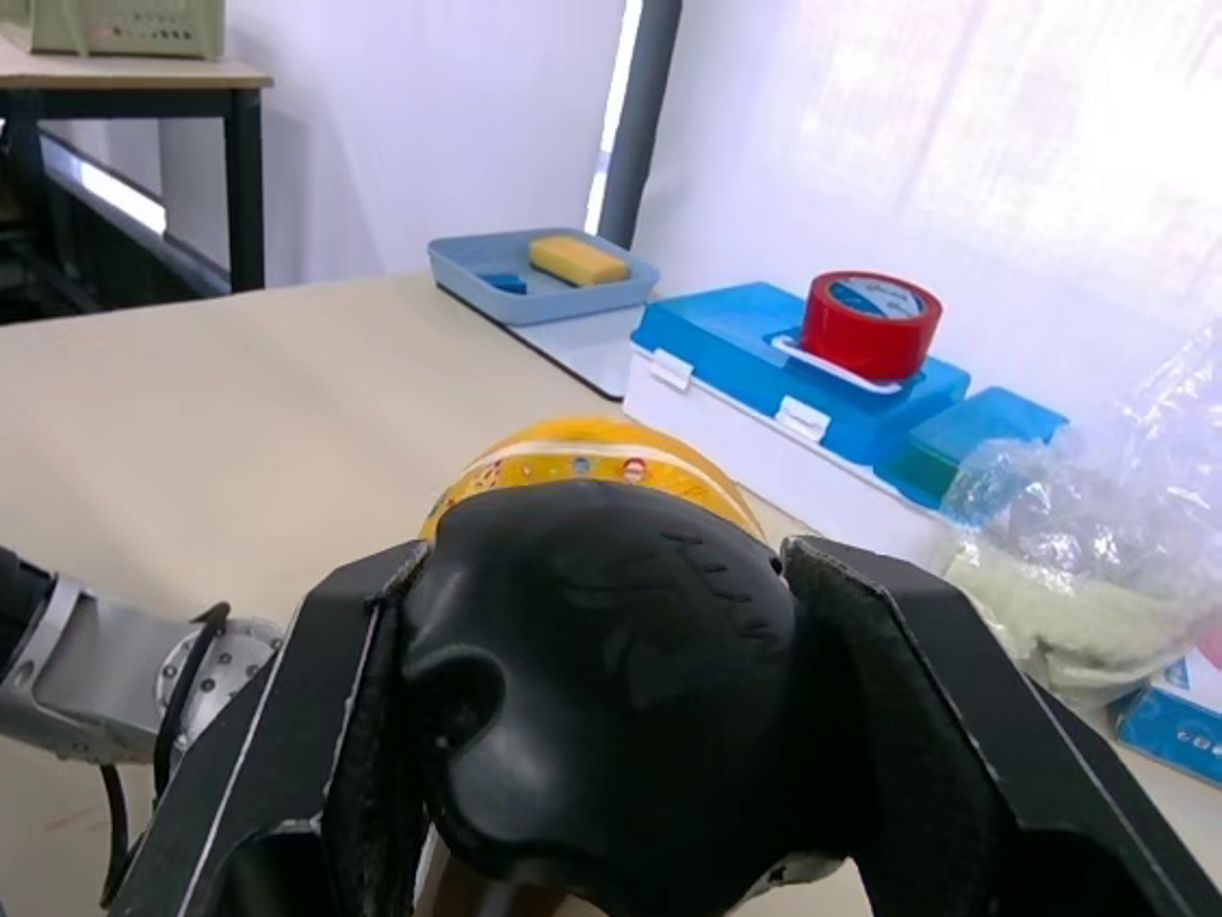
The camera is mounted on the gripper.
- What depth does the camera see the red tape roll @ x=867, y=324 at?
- roughly 59.9 centimeters
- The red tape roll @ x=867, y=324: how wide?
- roughly 9.0 centimeters
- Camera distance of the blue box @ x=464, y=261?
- roughly 89.8 centimeters
